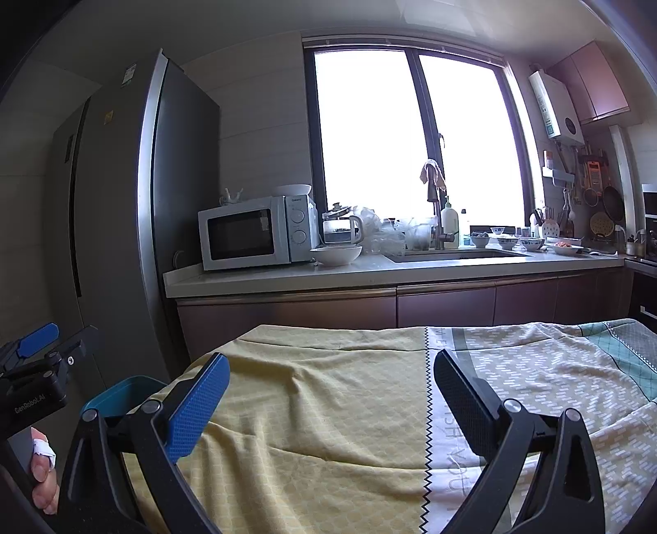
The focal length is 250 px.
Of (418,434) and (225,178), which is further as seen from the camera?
(225,178)

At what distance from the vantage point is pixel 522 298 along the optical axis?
68.2cm

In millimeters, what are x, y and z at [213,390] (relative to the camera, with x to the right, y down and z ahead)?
(-50, 45, 93)

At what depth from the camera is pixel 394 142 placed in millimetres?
1237

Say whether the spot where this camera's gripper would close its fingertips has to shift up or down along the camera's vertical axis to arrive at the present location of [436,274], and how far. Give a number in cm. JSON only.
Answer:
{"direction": "up", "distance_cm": 6.6}

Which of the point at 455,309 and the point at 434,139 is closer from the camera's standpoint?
the point at 455,309

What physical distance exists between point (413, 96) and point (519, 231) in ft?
3.487

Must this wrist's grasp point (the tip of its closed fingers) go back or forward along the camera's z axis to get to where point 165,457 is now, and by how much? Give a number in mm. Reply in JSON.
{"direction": "back", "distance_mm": 87}

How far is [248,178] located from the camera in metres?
1.198

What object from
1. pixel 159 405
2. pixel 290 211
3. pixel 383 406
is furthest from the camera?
pixel 290 211

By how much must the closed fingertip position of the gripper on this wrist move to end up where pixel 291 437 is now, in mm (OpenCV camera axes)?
(-42, 123, 97)

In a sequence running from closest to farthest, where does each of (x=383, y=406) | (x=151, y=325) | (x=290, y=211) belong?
(x=383, y=406) < (x=151, y=325) < (x=290, y=211)

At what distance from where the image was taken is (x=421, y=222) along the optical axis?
3.759 feet

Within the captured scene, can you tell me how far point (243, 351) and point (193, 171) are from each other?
2.981 feet

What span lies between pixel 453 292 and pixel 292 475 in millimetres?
667

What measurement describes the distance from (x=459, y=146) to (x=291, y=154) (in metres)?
0.999

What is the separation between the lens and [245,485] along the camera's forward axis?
159 mm

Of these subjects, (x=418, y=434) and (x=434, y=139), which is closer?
(x=418, y=434)

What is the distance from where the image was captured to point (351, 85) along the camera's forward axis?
1166 mm

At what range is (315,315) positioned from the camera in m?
0.726

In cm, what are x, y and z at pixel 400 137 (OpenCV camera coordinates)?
(40.1, -84.1, 122.8)

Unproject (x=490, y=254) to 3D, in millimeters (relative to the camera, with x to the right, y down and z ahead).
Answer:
(789, -147, 1064)

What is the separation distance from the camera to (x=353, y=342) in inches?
17.47

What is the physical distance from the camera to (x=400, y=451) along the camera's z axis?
0.197 metres

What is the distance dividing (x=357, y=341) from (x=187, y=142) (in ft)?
3.466

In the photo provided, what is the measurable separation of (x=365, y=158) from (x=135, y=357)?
57.02 inches

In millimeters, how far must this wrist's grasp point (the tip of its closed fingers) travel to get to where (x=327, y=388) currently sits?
207
